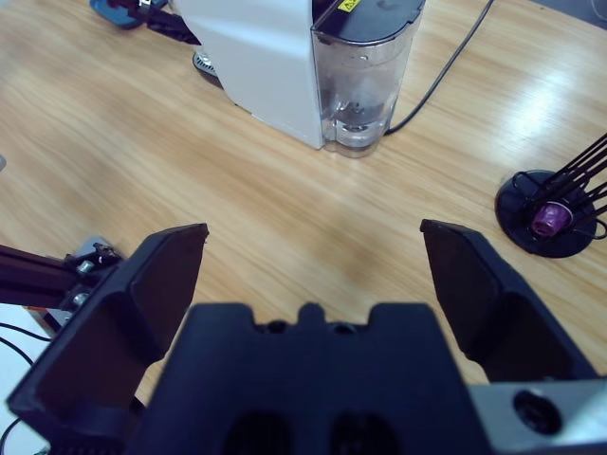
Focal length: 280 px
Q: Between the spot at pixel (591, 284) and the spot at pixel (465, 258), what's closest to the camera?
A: the spot at pixel (465, 258)
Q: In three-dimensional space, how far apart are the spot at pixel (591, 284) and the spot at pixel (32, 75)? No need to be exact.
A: approximately 0.95 meters
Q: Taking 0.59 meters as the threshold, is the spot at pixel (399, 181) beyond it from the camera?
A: no
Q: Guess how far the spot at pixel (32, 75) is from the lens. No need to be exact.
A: approximately 0.51 meters
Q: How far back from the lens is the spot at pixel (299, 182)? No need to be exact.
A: approximately 0.38 meters
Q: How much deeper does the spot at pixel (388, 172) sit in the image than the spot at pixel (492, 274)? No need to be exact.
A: approximately 0.30 meters
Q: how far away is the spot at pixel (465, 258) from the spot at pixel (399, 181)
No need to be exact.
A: approximately 0.30 meters
